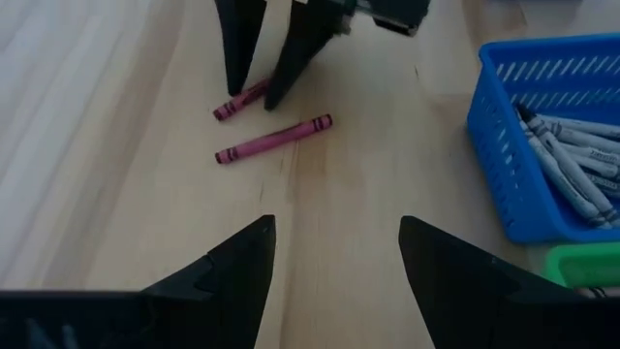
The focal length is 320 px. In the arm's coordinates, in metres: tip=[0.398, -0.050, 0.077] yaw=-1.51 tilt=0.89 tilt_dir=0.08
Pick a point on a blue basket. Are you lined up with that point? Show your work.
Blue basket: at (496, 126)
Where the gripper would land if lowered vertically: (333, 281)
Offset right in the picture ≈ 0.090 m
Offset up in the picture ≈ 0.072 m
Picture right, in the arm's axes = (cos(yaw), sin(yaw)) = (cos(-1.51), sin(-1.51)) = (0.061, -0.998)
Picture up, in the arm's axes = (-sin(yaw), cos(yaw)) = (0.998, 0.061)
Move = offset right · picture right + offset up · picture up = 0.090 · (0.061, -0.998) + 0.072 · (0.998, 0.061) = (0.077, -0.085) m
Target = tip + move = (0.398, -0.050) + (0.077, -0.085) = (0.475, -0.135) m
Distance to move = √(0.077² + (-0.085)²) = 0.115 m
Lined up (within 0.02 m)? 0.115 ≥ 0.02, so no
